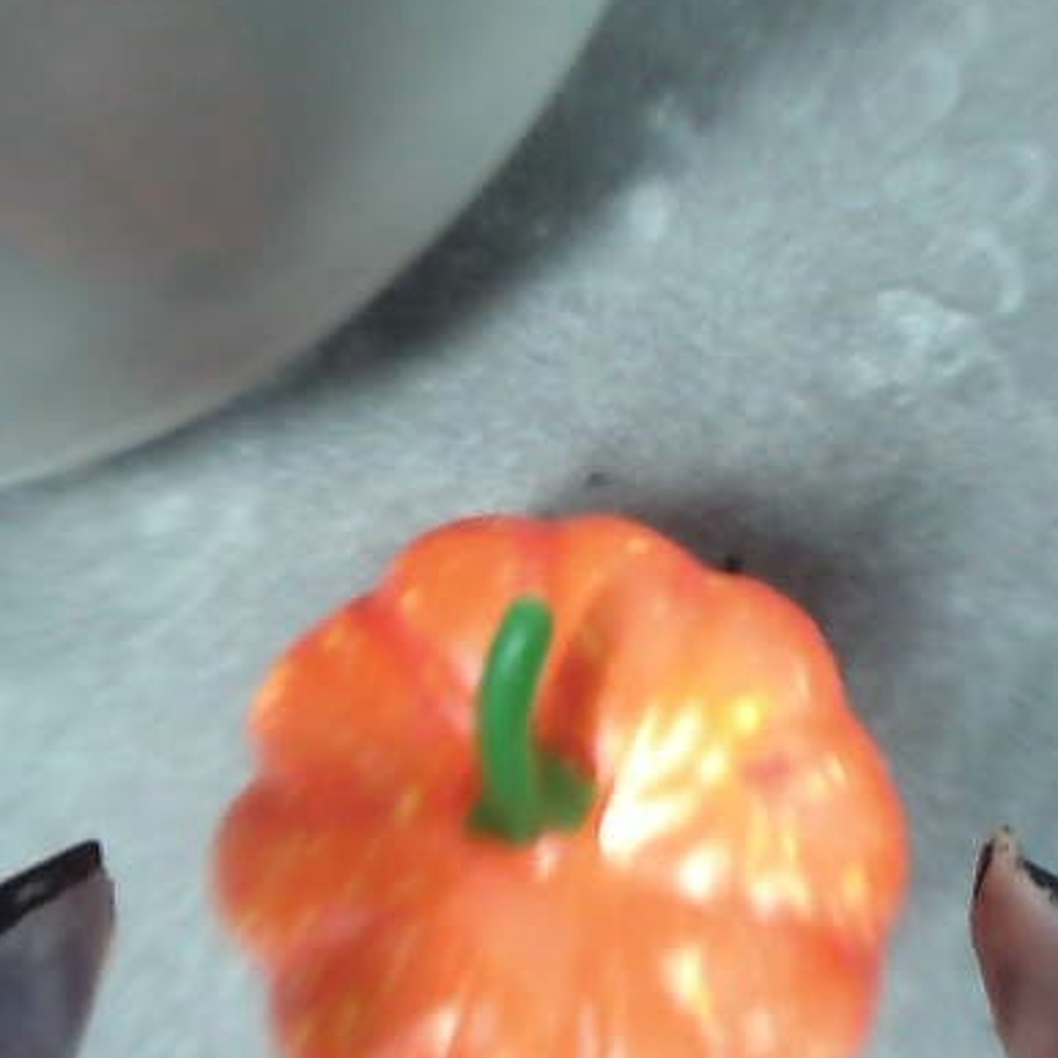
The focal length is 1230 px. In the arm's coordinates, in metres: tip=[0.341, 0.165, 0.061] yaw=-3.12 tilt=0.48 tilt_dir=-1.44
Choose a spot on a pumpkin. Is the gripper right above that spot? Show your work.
Pumpkin: at (560, 853)
Where the gripper would land: (547, 875)
Gap right in the picture ≈ 0.001 m
Gap up in the picture ≈ 0.002 m
Picture right, in the arm's axes = (cos(yaw), sin(yaw)) = (cos(-3.12), sin(-3.12)) = (-1.000, -0.022)
Picture up, in the arm's axes = (-sin(yaw), cos(yaw)) = (0.022, -1.000)
Move = gap right * picture right + gap up * picture up = 0.001 * (-1.000, -0.022) + 0.002 * (0.022, -1.000) = (-0.001, -0.002) m
Goal = tip + move = (0.341, 0.165) + (-0.001, -0.002) = (0.340, 0.163) m
Length of the move = sqrt((-0.001)^2 + (-0.002)^2) = 0.002 m
Lined up (within 0.02 m)? 0.002 < 0.02, so yes
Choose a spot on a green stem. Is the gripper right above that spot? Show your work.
Green stem: at (535, 793)
Where the gripper would land: (547, 875)
Gap right in the picture ≈ -0.001 m
Gap up in the picture ≈ 0.009 m
Picture right, in the arm's axes = (cos(yaw), sin(yaw)) = (cos(-3.12), sin(-3.12)) = (-1.000, -0.022)
Picture up, in the arm's axes = (-sin(yaw), cos(yaw)) = (0.022, -1.000)
Move = gap right * picture right + gap up * picture up = -0.001 * (-1.000, -0.022) + 0.009 * (0.022, -1.000) = (0.001, -0.009) m
Goal = tip + move = (0.341, 0.165) + (0.001, -0.009) = (0.342, 0.156) m
Length of the move = sqrt(0.001^2 + (-0.009)^2) = 0.009 m
Lined up (within 0.02 m)? 0.009 < 0.02, so yes
